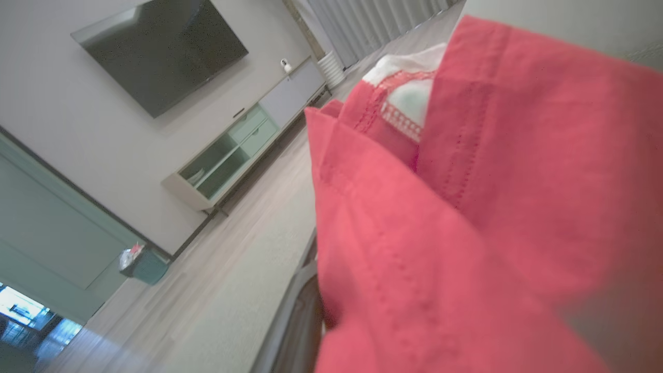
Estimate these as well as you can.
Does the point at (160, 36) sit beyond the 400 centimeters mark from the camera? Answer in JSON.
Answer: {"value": false}
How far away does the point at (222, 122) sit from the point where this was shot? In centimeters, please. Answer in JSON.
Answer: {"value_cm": 237.5}
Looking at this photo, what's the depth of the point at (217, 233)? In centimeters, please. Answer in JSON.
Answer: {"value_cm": 188.4}
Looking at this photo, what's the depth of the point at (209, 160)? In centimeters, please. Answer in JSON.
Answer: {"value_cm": 202.3}
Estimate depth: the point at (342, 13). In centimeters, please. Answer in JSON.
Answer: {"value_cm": 329.0}
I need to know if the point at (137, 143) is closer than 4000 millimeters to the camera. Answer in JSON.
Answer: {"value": true}
